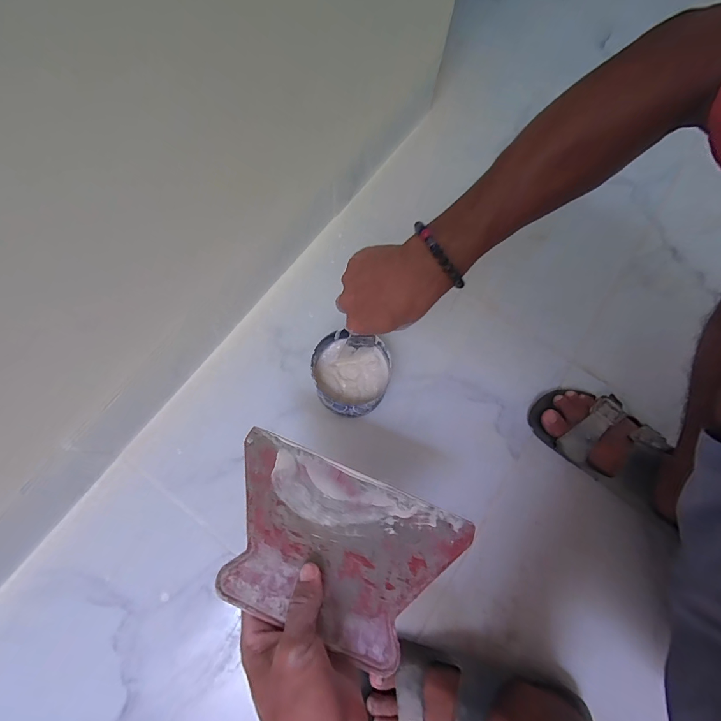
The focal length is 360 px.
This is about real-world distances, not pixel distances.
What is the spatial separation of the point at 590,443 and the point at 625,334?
207 mm

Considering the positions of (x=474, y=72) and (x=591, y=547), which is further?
(x=474, y=72)

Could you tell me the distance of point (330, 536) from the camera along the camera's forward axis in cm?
29.7

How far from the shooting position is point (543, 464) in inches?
19.89

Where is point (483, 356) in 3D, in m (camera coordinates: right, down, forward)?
(0.188, -0.006, 0.554)

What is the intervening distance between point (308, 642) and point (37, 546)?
436mm

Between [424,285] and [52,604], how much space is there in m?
0.576

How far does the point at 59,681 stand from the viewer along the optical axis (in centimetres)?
40.0

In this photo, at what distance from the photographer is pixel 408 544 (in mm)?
305

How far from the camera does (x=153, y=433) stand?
493mm

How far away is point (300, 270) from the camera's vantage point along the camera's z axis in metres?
0.596

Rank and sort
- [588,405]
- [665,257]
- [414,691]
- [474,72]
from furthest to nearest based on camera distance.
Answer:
[474,72] > [665,257] > [588,405] > [414,691]

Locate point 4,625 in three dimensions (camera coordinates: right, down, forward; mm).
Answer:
(-426, 316, 413)

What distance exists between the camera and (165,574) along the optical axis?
445mm

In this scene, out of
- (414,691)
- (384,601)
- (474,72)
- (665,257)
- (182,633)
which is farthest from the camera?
(474,72)

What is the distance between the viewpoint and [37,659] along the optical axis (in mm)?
407

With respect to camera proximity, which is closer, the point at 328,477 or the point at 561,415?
the point at 328,477

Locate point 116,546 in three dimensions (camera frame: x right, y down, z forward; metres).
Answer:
(-0.313, 0.239, 0.450)

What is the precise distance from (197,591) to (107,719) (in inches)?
5.83

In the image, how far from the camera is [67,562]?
1.446 feet

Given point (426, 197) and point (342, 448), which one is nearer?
point (342, 448)

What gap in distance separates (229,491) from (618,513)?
0.516 m

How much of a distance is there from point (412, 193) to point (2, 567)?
79.2cm
